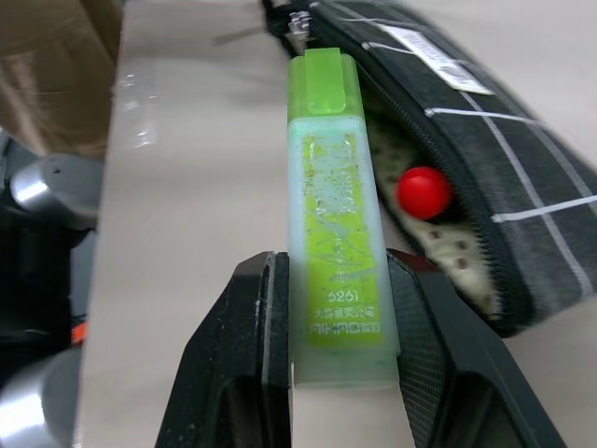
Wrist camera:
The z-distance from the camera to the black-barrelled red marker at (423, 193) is 0.15 metres.
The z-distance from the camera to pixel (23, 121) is 0.65 metres.
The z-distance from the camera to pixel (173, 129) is 0.25 metres.
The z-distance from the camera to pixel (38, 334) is 0.29 metres.
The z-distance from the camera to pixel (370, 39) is 0.16 metres.
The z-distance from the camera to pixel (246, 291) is 0.07 metres.
